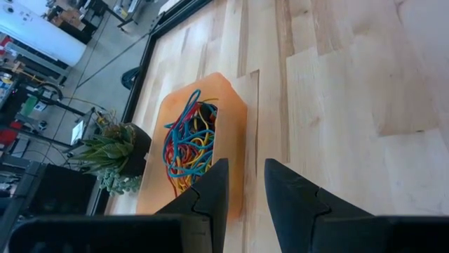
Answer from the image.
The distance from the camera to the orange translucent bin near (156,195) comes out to 31.5 cm.
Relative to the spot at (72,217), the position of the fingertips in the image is higher.
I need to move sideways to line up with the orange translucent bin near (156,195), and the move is 10.8 cm to the left.
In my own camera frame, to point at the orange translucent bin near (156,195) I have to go down.
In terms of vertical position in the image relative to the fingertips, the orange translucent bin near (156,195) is further down.
